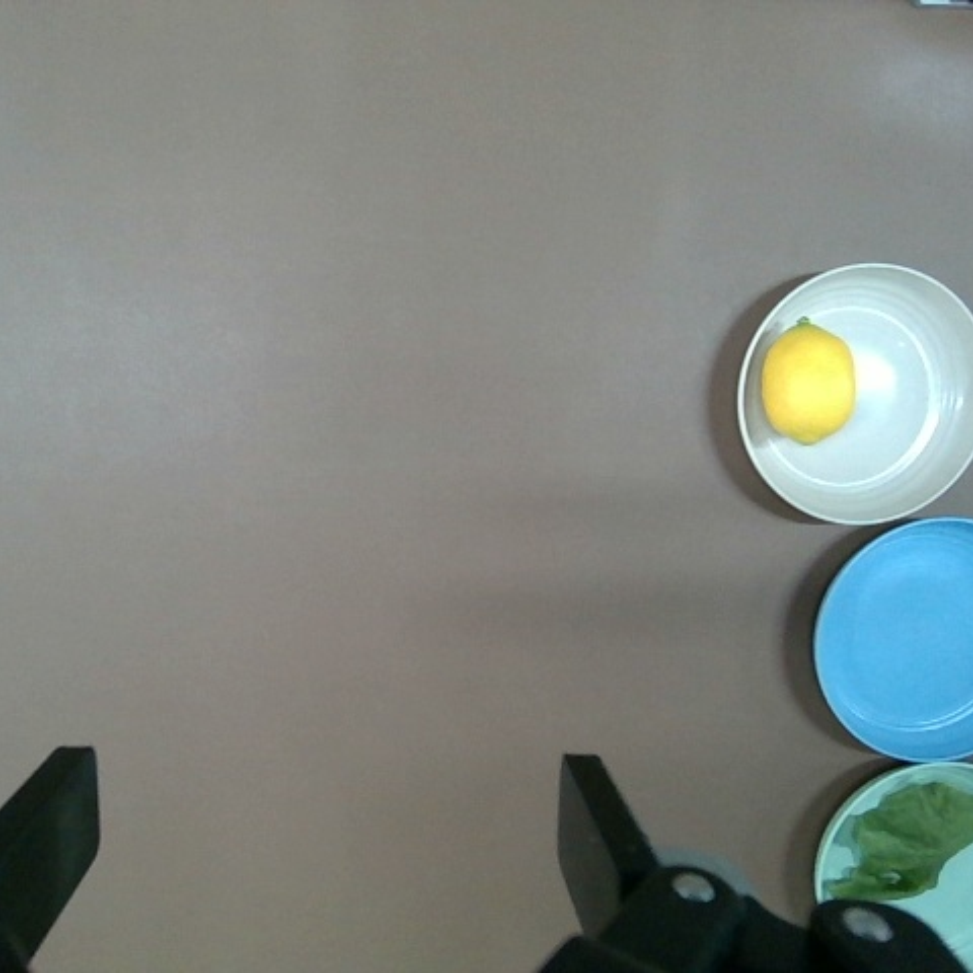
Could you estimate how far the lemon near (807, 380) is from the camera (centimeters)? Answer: 55.3 cm
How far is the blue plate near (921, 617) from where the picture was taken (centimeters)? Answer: 62.7 cm
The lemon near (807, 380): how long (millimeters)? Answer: 91 mm
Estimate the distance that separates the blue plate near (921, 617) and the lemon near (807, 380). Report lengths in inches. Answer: 9.3 in
